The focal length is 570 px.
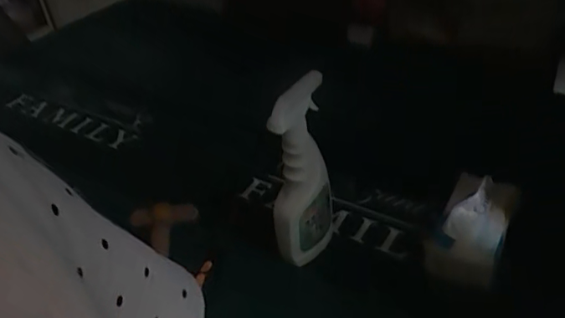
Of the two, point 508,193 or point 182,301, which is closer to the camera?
point 182,301

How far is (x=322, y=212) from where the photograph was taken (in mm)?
772

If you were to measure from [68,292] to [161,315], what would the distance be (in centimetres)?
10.0

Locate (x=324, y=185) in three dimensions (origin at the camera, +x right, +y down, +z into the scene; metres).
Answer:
(0.055, 0.035, 0.744)

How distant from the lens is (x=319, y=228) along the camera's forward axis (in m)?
0.776

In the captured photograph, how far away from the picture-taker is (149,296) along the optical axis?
12.12 inches

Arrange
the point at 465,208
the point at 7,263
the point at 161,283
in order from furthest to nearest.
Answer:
the point at 465,208 → the point at 161,283 → the point at 7,263

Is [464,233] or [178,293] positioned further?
[464,233]

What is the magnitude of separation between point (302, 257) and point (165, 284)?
45.8 centimetres

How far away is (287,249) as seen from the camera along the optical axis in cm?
75.3

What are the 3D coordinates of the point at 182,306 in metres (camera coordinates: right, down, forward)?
(-0.059, 0.086, 0.332)

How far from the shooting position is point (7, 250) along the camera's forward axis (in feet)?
0.689

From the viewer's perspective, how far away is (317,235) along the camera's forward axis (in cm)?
77.8

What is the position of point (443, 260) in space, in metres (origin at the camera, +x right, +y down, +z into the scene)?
(0.217, 0.137, 0.756)

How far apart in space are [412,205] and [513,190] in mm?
147

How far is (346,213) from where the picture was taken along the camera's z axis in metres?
0.854

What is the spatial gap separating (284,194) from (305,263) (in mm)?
117

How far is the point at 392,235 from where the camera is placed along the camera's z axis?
809 millimetres

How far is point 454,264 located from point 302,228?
8.33 inches

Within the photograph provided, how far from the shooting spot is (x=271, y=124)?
648mm

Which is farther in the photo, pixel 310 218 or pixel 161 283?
pixel 310 218

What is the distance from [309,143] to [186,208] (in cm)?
25.5

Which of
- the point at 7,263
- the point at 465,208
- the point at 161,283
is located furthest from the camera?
the point at 465,208
